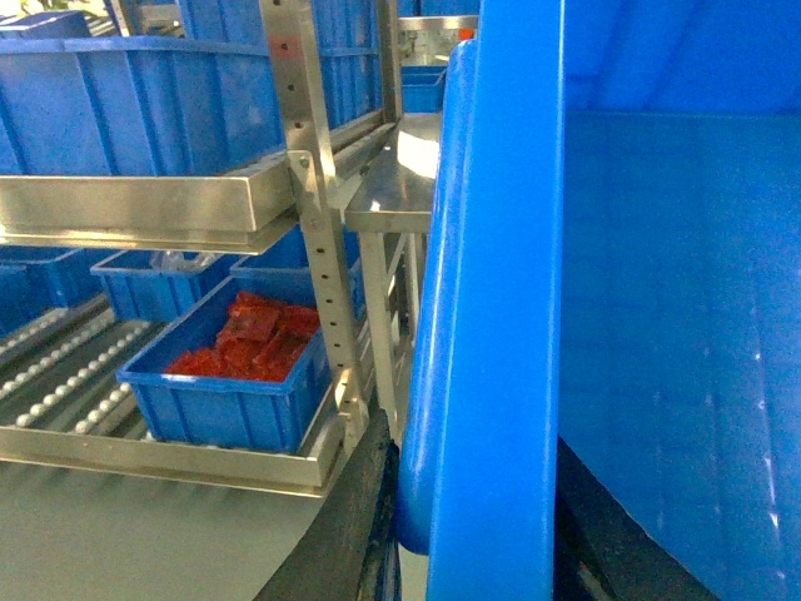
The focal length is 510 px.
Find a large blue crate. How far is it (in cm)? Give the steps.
Pixel: (148, 105)
Edges: (141, 38), (141, 174)
Apparent size = 174 - 38 = 136 px
True size ≈ 16.8 cm
Depth = focal length * true size / apparent size = 510 * 16.8 / 136 = 63.0 cm
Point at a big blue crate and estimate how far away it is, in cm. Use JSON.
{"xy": [265, 416], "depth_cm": 97.6}
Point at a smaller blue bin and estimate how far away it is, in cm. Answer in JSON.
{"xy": [63, 281], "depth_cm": 159.9}
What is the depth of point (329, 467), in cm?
103.7
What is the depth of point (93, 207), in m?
0.69
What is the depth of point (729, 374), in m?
0.22
